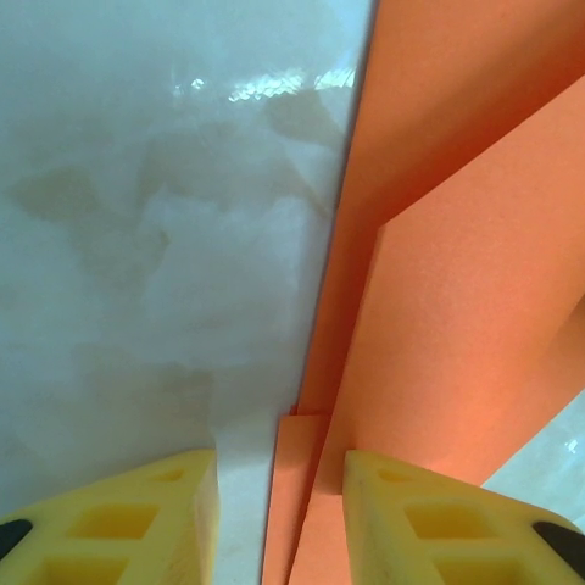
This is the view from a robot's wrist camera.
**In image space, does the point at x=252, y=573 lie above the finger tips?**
No.

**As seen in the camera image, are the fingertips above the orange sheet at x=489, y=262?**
No.

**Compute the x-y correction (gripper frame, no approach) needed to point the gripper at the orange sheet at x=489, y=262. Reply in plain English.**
Shift 4.0 cm right and 3.7 cm up.

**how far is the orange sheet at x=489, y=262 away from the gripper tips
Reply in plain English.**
My estimate: 5.7 cm.

